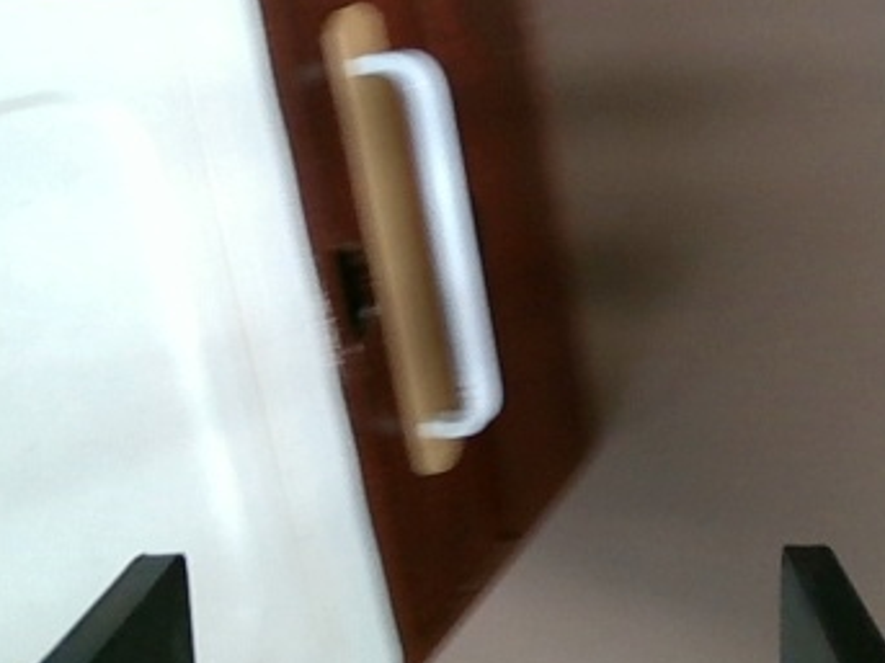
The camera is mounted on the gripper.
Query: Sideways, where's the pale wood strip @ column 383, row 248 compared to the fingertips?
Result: 5.8 cm left
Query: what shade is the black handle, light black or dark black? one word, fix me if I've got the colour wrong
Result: White
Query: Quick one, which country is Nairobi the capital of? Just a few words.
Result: Kenya
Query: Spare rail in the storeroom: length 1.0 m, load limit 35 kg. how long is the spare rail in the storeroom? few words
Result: 1.0 m
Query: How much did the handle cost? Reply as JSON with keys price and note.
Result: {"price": null, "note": "can't tell from the photo"}
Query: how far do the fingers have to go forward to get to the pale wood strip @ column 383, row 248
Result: about 25.5 cm
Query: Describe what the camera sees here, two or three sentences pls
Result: A white handle sits against a tan strip on a dark reddish-brown panel. There's a bright white surface on the left and a plain brownish-grey area on the right. Two dark gripper fingers show at the bottom corners, and the shot is a bit blurry.
